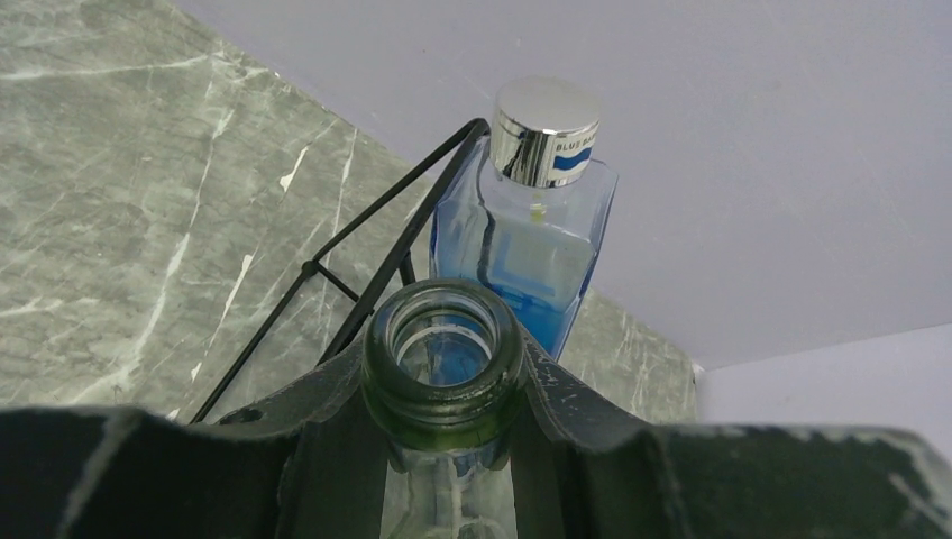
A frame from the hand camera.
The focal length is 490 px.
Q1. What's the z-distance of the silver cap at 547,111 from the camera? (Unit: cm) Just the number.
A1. 15.0

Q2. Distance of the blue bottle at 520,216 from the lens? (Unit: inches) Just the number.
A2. 6.6

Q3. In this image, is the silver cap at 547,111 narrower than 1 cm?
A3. No.

